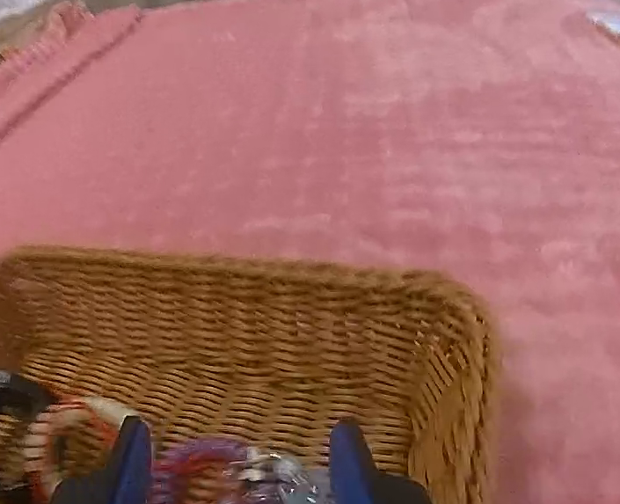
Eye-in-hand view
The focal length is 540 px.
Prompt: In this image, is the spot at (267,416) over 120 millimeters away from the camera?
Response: Yes

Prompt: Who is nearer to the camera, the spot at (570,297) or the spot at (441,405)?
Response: The spot at (441,405), by the look of it.

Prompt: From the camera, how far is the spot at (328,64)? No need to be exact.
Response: 696 millimeters.

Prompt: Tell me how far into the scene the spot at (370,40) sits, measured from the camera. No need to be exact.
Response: I'd say 770 millimeters.

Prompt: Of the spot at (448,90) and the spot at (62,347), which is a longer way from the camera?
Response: It's the spot at (448,90).

